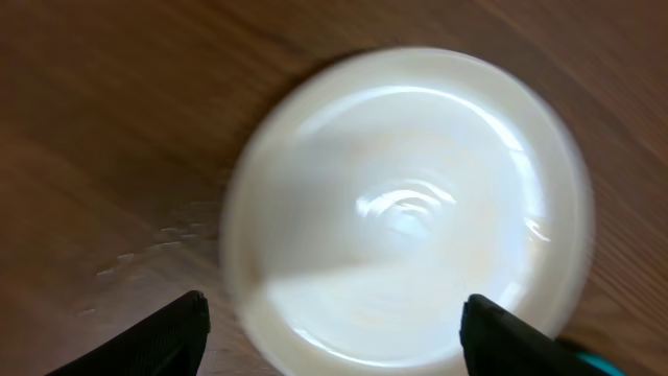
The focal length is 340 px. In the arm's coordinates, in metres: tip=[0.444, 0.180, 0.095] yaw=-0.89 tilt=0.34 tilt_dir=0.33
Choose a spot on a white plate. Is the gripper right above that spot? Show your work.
White plate: at (409, 200)
Spot straight below the gripper: (313, 225)
Error right in the image ≈ 0.055 m
Error up in the image ≈ 0.014 m
Image right, in the arm's axes = (cos(yaw), sin(yaw)) = (cos(-0.89), sin(-0.89)) = (0.629, -0.777)
Image up, in the arm's axes = (-sin(yaw), cos(yaw)) = (0.777, 0.629)
Move = error right × image right + error up × image up = 0.055 × (0.629, -0.777) + 0.014 × (0.777, 0.629) = (0.045, -0.034) m
New position = tip + move = (0.444, 0.180) + (0.045, -0.034) = (0.489, 0.146) m
Distance to move = √(0.045² + (-0.034)²) = 0.056 m
Lined up (within 0.02 m)? 0.056 ≥ 0.02, so no
